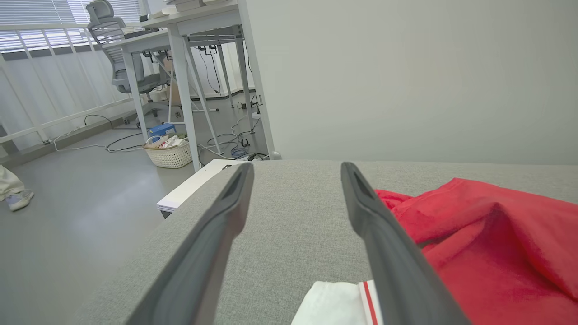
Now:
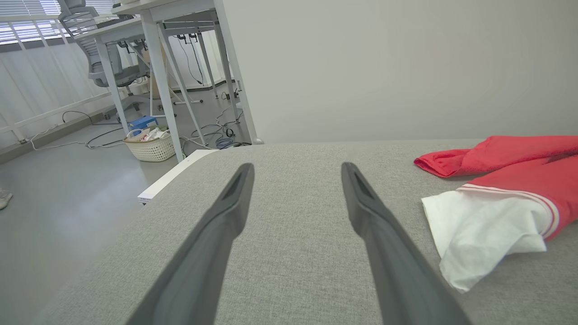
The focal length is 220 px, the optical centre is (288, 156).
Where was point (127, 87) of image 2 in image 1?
[147, 94]
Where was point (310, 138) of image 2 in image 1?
[329, 153]
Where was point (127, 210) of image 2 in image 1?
[143, 215]
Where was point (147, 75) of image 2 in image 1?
[167, 83]
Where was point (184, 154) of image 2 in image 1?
[200, 162]
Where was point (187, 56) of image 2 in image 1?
[206, 66]
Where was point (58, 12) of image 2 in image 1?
[87, 21]
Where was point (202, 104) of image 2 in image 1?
[217, 113]
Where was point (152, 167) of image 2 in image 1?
[168, 173]
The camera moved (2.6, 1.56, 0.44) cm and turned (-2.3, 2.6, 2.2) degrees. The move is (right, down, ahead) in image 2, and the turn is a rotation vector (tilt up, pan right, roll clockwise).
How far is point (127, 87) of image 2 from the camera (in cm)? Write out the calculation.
Match in image 1: (147, 94)
Lens distortion: small
Corrected for the turn = (147, 94) rotated by (2.3, -2.6, -2.2) degrees = (128, 88)
Shift in x = 128 − 127 = 1 px, too small to triangulate
Depth ≈ 249.8 cm
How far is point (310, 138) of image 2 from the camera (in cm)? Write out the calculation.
Match in image 1: (329, 153)
Lens distortion: small
Corrected for the turn = (329, 153) rotated by (2.3, -2.6, -2.2) degrees = (318, 143)
Shift in x = 318 − 310 = 8 px, too small to triangulate
Depth ≈ 73.6 cm
